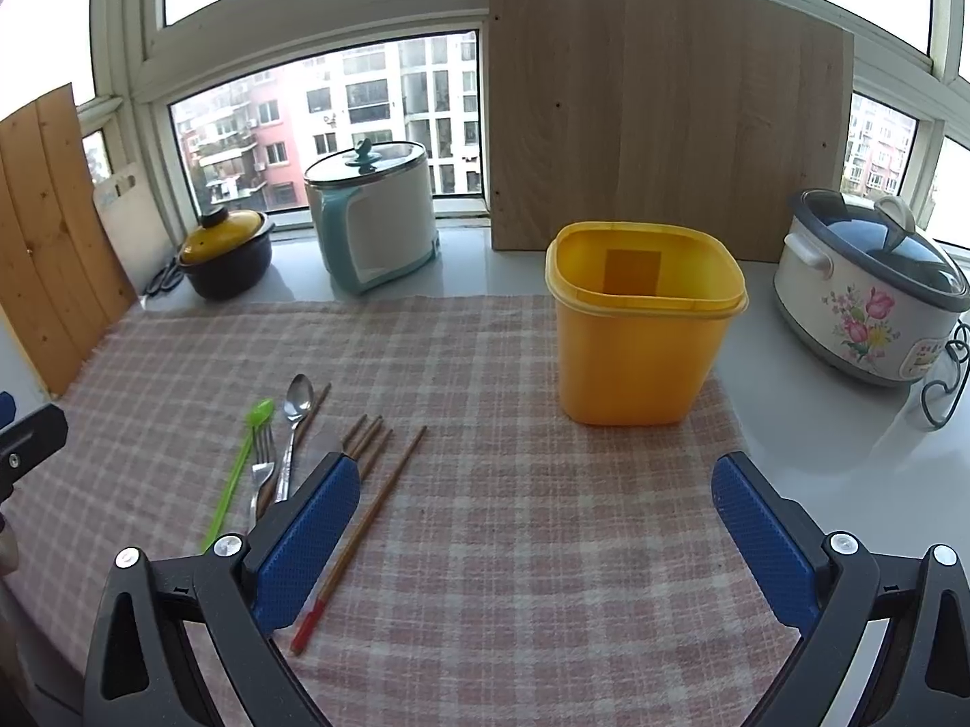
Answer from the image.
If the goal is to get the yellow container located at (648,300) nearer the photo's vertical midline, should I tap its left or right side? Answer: right
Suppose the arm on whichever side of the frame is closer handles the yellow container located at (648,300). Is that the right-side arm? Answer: yes
